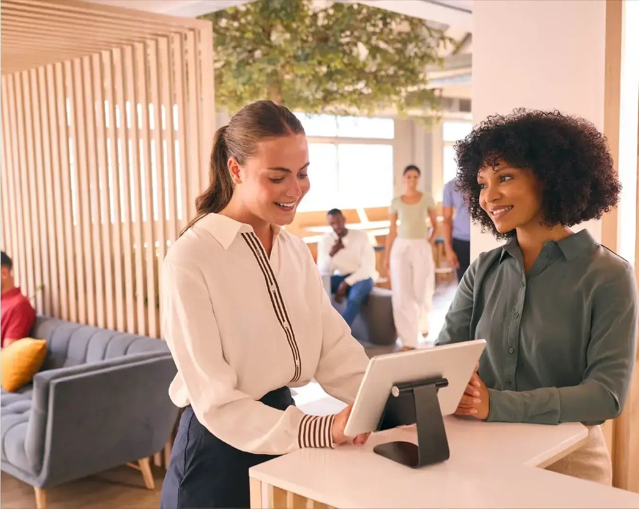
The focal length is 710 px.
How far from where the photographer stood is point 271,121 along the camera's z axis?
66.6 inches

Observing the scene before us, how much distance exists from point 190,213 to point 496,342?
258cm

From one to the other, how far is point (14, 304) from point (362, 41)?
3825mm

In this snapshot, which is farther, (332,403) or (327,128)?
(327,128)

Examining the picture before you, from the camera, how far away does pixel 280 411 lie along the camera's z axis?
5.26ft

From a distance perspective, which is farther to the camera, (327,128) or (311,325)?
(327,128)

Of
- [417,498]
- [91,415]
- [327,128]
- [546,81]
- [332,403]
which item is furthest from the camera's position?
[327,128]

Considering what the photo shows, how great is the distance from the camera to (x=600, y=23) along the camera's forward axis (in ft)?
8.83

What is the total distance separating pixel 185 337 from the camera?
5.18 feet

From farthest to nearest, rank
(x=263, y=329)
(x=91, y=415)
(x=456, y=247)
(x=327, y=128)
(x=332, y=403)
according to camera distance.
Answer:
(x=327, y=128) > (x=456, y=247) > (x=332, y=403) > (x=91, y=415) > (x=263, y=329)

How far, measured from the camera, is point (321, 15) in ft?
23.2

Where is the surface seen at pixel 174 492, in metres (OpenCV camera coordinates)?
(-0.36, 0.59, 1.74)

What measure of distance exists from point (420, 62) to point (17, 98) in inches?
148

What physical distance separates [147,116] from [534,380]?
309 centimetres

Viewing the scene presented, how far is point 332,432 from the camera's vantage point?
5.06 feet

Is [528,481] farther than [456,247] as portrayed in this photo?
No

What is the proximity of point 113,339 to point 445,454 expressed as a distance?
3.14 m

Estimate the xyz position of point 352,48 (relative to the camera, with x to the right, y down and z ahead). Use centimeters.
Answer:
(30, -190, 650)

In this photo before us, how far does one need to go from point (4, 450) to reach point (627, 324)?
318 centimetres

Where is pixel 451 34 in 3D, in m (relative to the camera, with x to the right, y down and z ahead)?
(2.24, -3.74, 11.99)

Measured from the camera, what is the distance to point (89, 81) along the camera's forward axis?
14.6ft

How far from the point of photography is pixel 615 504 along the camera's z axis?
1302 mm

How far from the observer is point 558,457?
5.23 ft
